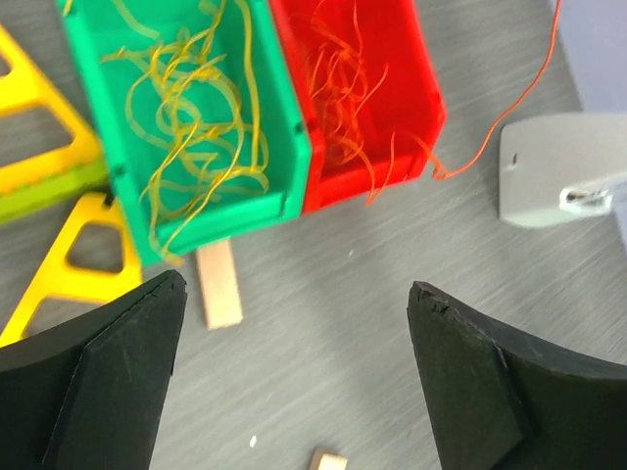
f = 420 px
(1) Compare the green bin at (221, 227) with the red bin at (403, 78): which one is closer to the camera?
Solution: the green bin
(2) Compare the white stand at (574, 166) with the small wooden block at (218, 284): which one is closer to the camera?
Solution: the small wooden block
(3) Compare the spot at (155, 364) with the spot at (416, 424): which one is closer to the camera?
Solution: the spot at (155, 364)
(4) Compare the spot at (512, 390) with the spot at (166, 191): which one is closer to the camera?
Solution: the spot at (512, 390)
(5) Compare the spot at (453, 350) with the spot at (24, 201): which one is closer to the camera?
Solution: the spot at (453, 350)
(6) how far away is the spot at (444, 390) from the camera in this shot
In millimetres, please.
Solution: 109 millimeters
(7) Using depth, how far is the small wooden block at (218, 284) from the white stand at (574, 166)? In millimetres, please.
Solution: 333 millimeters
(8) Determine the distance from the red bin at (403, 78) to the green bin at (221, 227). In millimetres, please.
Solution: 191 millimeters
